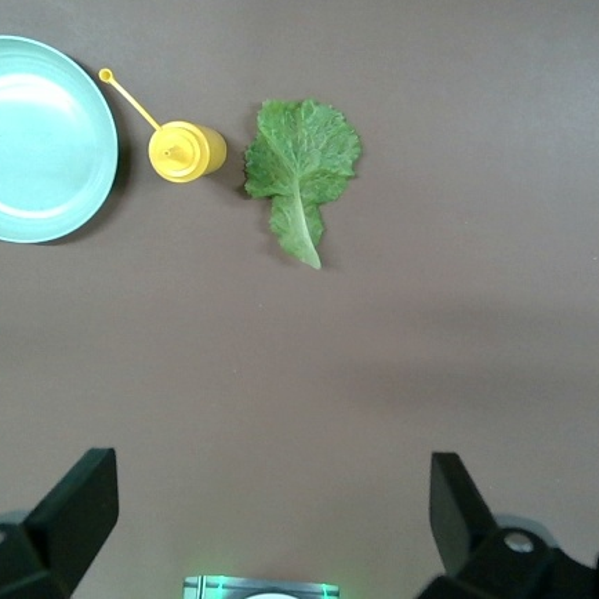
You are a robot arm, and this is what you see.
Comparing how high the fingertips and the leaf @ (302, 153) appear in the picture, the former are lower.
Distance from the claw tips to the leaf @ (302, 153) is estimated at 0.418 m.
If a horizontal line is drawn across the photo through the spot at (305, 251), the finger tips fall below it.
